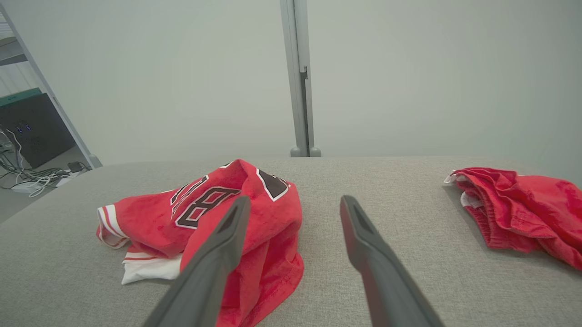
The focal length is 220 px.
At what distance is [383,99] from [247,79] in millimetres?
429

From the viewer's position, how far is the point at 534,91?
1.890 ft

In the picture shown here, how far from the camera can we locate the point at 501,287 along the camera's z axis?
0.681ft

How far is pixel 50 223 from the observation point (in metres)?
0.383

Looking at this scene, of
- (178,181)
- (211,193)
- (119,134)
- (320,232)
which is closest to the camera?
(211,193)

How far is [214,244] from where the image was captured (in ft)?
0.253

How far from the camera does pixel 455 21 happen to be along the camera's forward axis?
1.752ft

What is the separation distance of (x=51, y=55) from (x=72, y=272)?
38.62 inches

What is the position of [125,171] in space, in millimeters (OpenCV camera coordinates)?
(-398, -24, 537)

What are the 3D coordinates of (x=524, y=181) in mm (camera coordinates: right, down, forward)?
(248, 0, 226)

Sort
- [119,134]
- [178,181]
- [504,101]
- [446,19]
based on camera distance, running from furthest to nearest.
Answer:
[119,134]
[504,101]
[446,19]
[178,181]

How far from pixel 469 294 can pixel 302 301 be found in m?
0.161

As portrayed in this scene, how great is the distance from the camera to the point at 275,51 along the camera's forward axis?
2.167 ft

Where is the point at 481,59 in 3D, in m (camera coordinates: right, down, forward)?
(0.503, -0.321, 0.565)

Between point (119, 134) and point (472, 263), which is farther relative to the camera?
point (119, 134)

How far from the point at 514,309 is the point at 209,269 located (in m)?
0.273

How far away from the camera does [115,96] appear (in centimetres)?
84.0

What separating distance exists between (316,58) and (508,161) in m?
0.521

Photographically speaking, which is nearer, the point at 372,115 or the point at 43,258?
the point at 43,258

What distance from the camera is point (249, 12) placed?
0.617 metres

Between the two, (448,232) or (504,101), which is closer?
(448,232)

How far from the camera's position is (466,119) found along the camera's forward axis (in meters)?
0.656

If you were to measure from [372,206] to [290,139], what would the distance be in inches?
21.39
